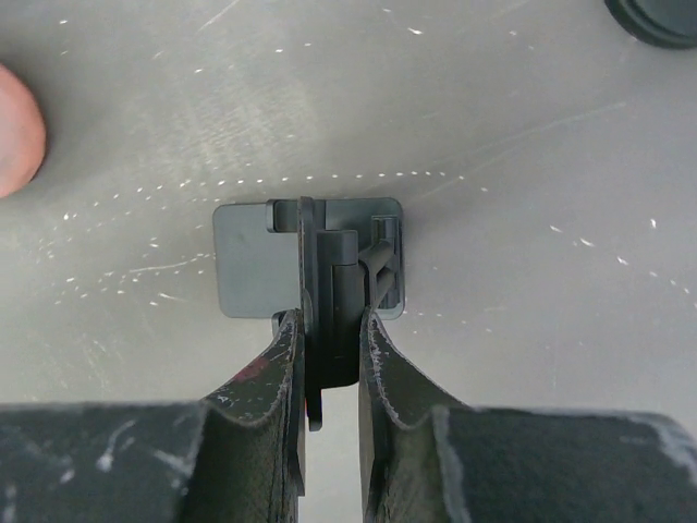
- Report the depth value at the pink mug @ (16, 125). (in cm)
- roughly 22.5 cm
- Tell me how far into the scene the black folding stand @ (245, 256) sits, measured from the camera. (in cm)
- roughly 27.0 cm
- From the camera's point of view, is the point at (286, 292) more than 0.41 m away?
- no
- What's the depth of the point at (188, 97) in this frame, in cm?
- roughly 24.7 cm
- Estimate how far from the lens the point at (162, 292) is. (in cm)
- roughly 27.9 cm
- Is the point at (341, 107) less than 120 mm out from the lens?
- no
